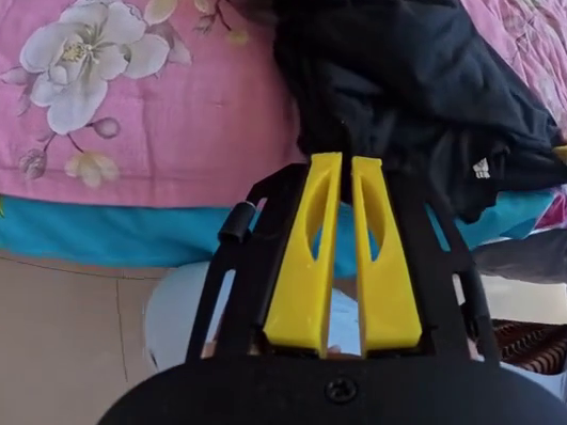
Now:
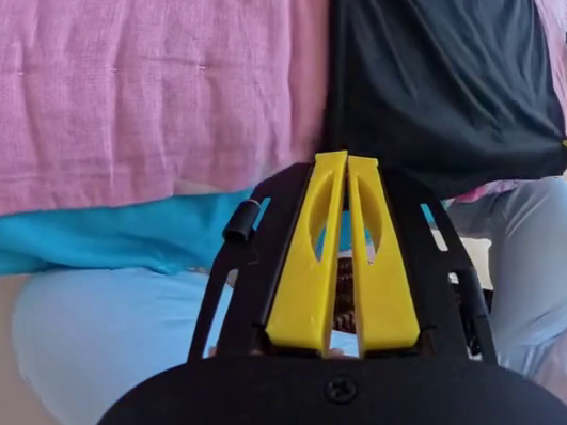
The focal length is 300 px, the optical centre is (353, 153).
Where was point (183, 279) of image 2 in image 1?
hidden
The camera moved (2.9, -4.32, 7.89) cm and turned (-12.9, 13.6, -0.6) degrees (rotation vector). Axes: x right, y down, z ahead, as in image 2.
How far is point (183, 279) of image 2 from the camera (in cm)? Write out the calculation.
Match in image 1: hidden, so can't triangulate
Depth ≈ 21.4 cm
